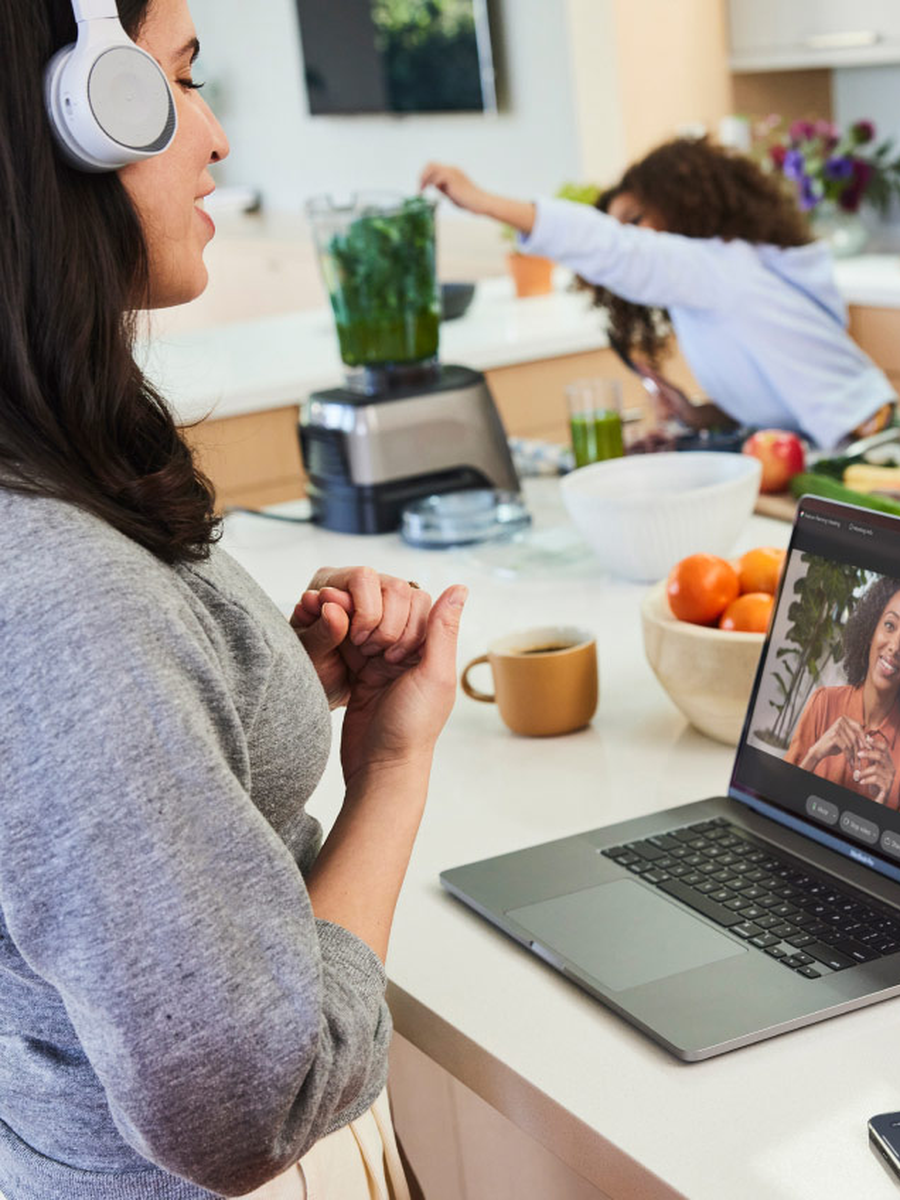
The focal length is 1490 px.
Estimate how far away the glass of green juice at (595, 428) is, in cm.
208.2
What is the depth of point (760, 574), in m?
1.325
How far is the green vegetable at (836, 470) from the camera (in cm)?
210.0
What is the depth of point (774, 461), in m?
2.100
